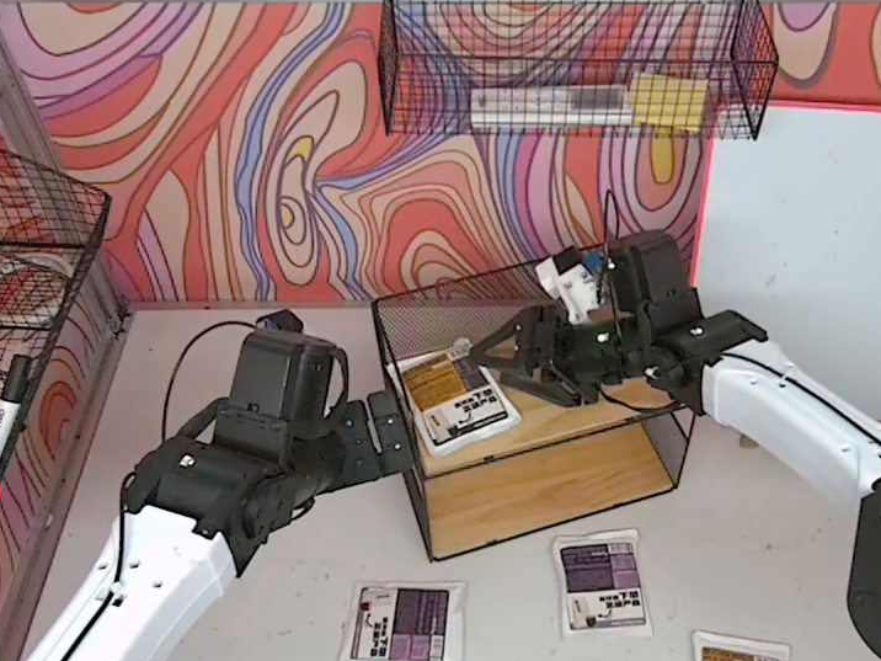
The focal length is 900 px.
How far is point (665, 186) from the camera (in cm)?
113.4
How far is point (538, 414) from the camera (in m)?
0.902
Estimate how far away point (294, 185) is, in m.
1.126
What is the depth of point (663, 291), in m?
0.762
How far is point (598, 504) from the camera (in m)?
1.021
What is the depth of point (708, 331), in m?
0.728
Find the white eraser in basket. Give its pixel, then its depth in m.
(572, 104), 0.844 m
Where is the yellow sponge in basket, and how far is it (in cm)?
(688, 100), 92.6 cm
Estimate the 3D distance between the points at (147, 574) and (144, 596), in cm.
1.3
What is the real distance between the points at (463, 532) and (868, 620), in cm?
49.1
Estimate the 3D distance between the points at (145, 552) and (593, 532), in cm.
59.3
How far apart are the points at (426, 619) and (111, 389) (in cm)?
52.4
